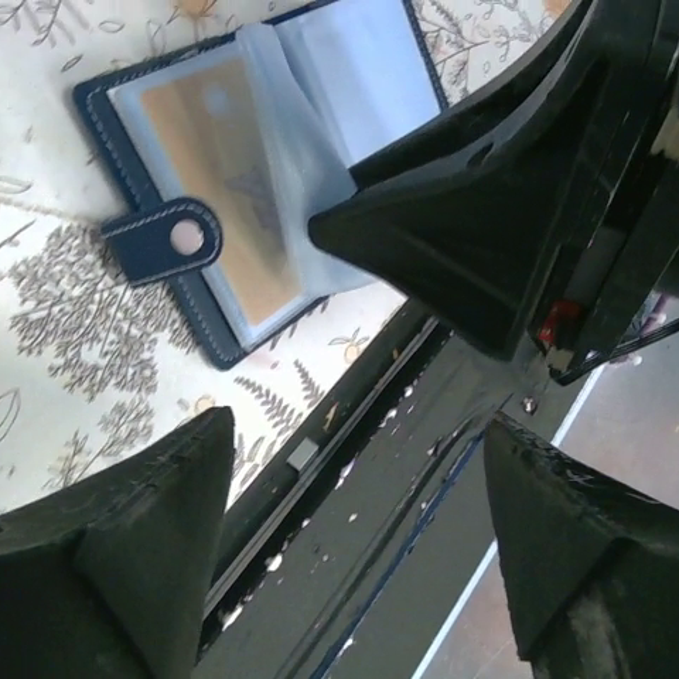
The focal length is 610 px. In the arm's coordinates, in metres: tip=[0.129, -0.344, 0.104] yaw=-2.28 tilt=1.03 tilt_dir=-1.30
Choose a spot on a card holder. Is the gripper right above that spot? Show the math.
Card holder: pixel (367, 105)
Where the gripper would land: (181, 383)
Error right in the image ≈ 0.085 m
Error up in the image ≈ 0.114 m
Image right, in the arm's axes = (cos(yaw), sin(yaw)) = (cos(-2.28), sin(-2.28)) = (-0.651, -0.759)
Image up, in the arm's axes = (-sin(yaw), cos(yaw)) = (0.759, -0.651)
Move = error right * image right + error up * image up = 0.085 * (-0.651, -0.759) + 0.114 * (0.759, -0.651) = (0.031, -0.139) m
Goal = tip + move = (0.129, -0.344) + (0.031, -0.139) = (0.160, -0.483) m
Distance to move = sqrt(0.031^2 + (-0.139)^2) = 0.142 m
Lined up (within 0.02 m)? 0.142 >= 0.02, so no
